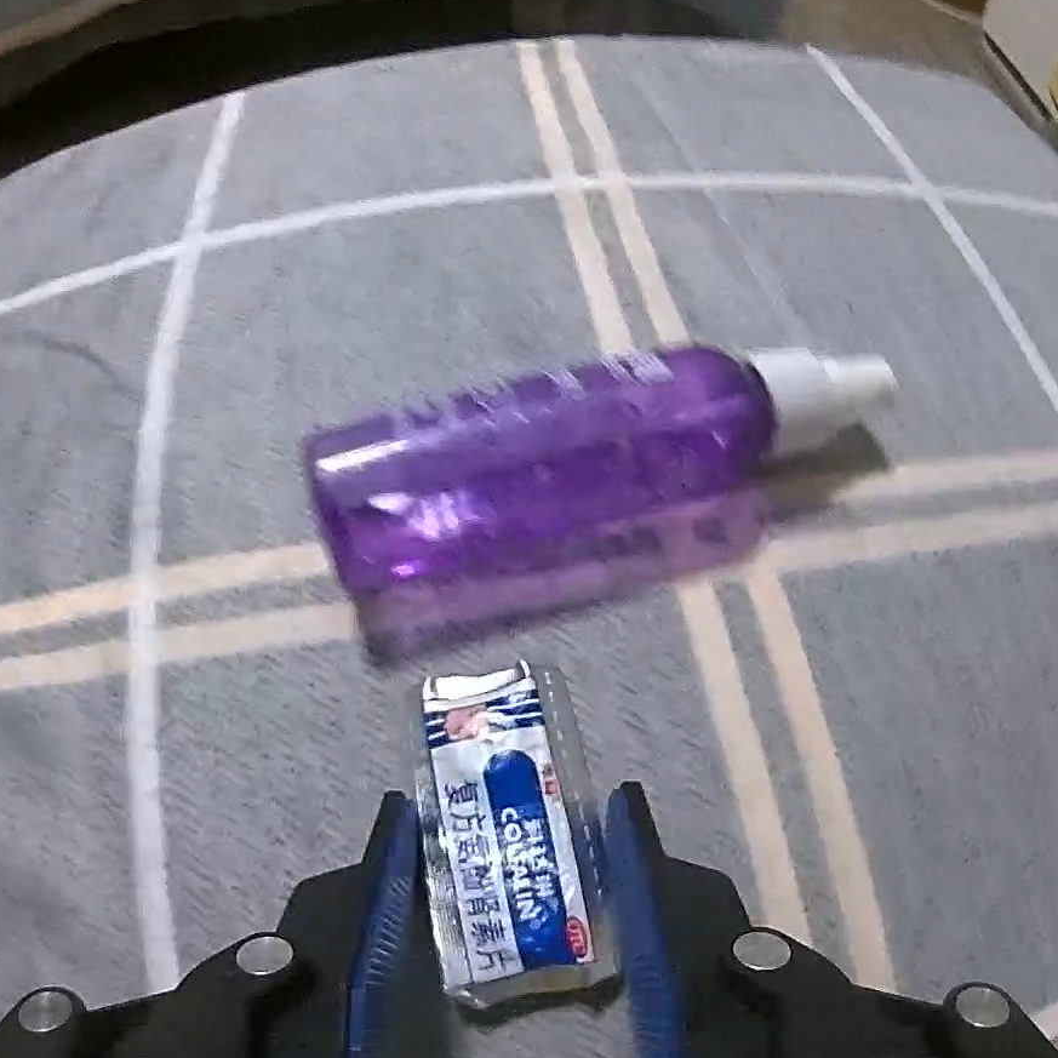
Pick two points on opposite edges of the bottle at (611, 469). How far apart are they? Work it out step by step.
Real span: about 3.2 cm
Edge pixels: (583, 365), (627, 526)
Span in pixels = sqrt((627 - 583)^2 + (526 - 365)^2) = 167 px
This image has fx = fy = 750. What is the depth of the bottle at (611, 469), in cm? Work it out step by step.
Depth = focal length * real span / span in pixels = 750 * 3.2 / 167 = 14.4 cm
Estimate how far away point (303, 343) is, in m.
0.173
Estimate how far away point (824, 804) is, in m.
0.130
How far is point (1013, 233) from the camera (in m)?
0.194
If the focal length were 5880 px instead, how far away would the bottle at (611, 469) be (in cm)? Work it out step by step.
Depth = focal length * real span / span in pixels = 5880 * 3.2 / 167 = 112.7 cm
